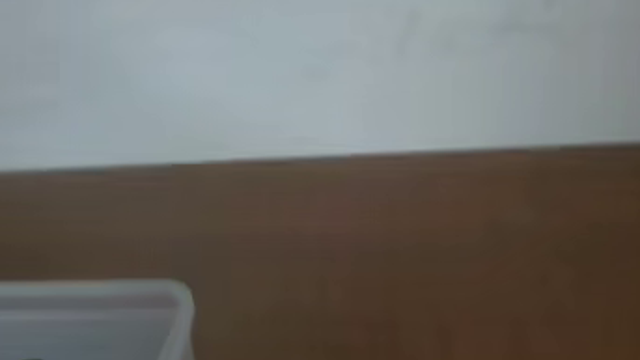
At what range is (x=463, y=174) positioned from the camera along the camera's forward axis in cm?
59.5

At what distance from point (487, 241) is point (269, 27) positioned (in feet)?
0.98

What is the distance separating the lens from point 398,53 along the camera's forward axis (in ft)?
1.98

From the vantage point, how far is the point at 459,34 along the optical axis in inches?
23.08

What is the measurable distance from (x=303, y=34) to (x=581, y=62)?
27.7cm

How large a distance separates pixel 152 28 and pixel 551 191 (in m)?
0.42

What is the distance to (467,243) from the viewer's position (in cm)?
49.0

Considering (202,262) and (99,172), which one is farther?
(99,172)

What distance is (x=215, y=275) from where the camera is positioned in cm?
49.2

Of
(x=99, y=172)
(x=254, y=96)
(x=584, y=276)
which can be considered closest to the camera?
(x=584, y=276)

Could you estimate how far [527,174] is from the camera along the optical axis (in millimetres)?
581

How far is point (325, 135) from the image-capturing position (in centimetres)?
65.4

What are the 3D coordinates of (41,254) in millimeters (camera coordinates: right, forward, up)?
(-246, 548, -66)

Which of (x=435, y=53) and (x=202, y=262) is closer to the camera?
(x=202, y=262)

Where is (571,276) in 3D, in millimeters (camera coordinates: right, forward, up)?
(186, 439, -71)

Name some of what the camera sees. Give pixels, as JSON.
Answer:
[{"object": "container", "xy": [155, 349]}]

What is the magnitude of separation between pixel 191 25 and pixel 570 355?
45.9 centimetres

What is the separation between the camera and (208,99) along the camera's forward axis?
0.65 metres
